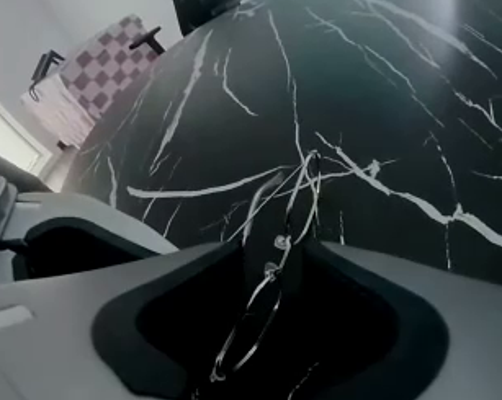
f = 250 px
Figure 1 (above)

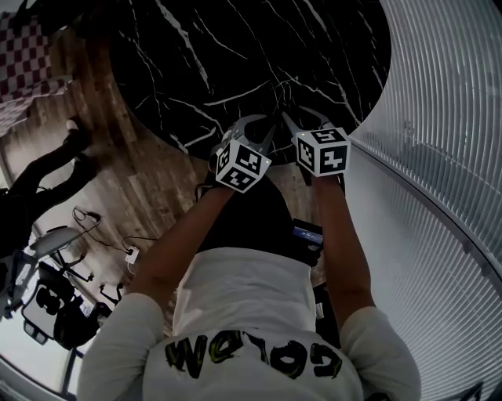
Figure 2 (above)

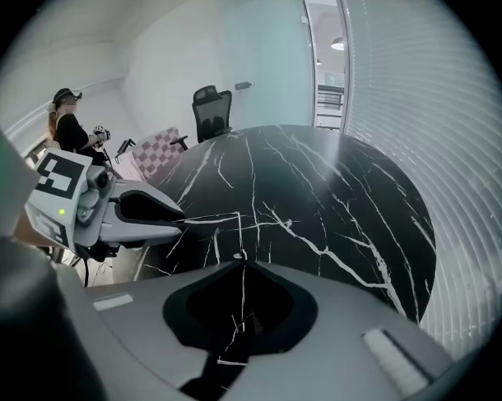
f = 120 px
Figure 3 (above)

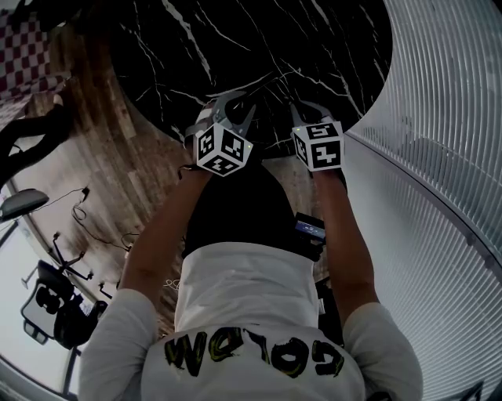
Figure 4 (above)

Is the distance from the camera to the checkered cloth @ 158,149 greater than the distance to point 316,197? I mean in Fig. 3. yep
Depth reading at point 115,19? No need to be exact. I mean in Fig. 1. around 1696 millimeters
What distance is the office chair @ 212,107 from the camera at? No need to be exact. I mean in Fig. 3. around 1205 millimeters
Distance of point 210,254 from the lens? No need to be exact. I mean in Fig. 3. around 160 millimeters
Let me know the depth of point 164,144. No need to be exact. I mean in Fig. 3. around 1133 millimeters
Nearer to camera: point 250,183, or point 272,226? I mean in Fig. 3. point 272,226
